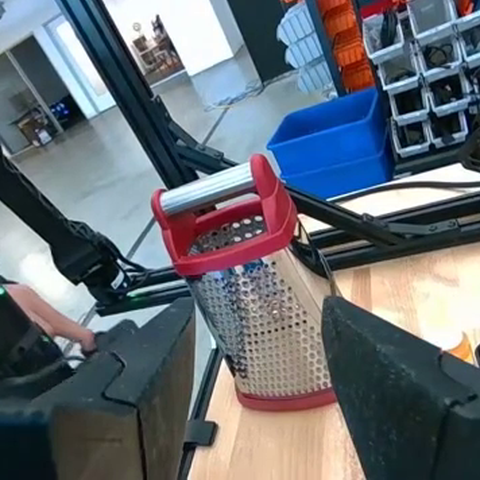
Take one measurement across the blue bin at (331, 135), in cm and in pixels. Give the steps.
Real size ≈ 53.5 cm
Edges: (276, 157), (385, 126)
Size in pixels = √((385 − 276)² + (157 − 126)²) = 113 px
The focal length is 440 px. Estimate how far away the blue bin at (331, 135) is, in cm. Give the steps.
Depth = focal length × real size / size in pixels = 440 × 53.5 / 113 = 208.3 cm
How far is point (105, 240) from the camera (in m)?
0.718
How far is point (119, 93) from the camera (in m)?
0.493
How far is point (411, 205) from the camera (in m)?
0.601
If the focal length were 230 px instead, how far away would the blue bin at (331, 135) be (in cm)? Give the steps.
Depth = focal length × real size / size in pixels = 230 × 53.5 / 113 = 108.9 cm
